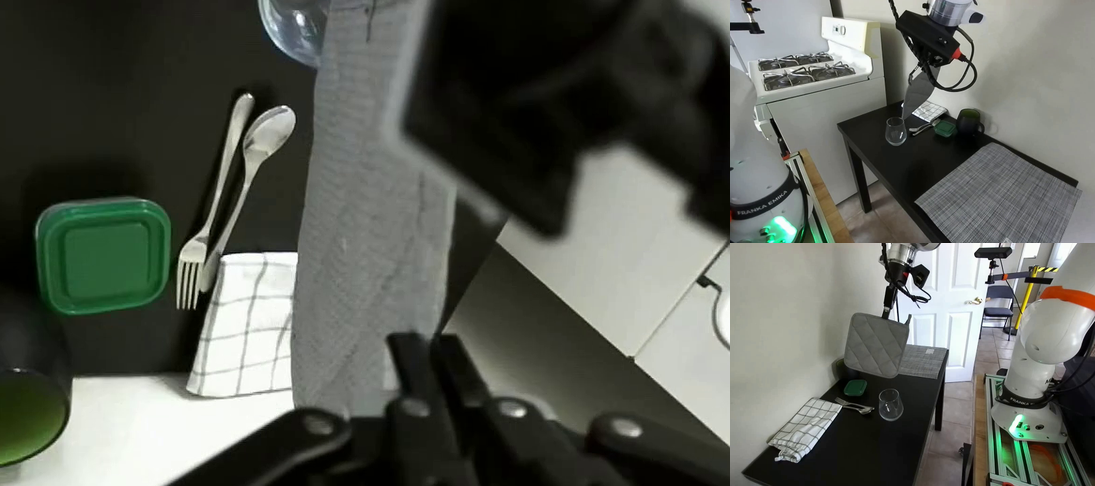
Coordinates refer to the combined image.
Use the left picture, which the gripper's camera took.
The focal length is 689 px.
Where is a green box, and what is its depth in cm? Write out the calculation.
Location: (102, 256)
Edge pixels: (36, 261), (171, 250)
Size in pixels = sqrt((171 - 36)^2 + (261 - 250)^2) = 135 px
Actual size: about 9.1 cm
Depth = focal length * actual size / size in pixels = 689 * 9.1 / 135 = 46.4 cm
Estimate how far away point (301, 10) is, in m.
0.438
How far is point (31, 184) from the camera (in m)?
0.458
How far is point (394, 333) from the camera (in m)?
0.168
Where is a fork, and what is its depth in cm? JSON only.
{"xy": [193, 255], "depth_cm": 54.7}
